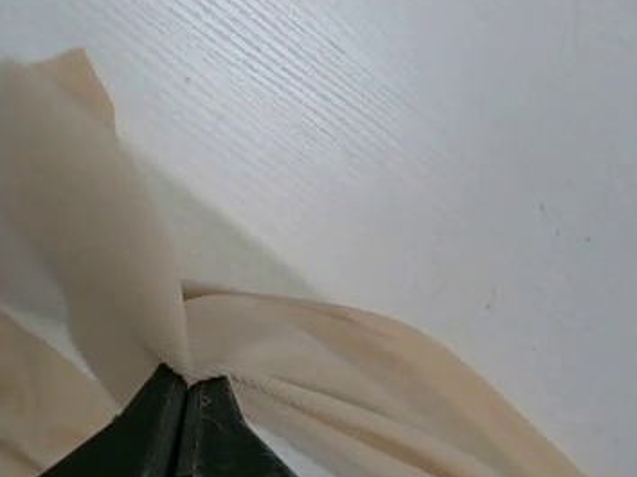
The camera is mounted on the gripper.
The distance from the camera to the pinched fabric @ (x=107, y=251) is 13.1 inches.
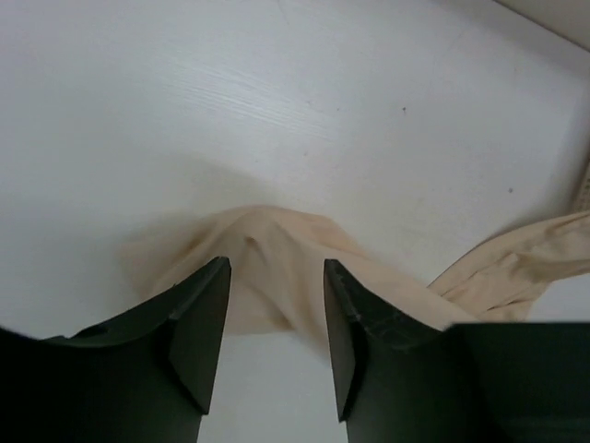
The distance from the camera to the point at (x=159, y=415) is 3.0 inches.
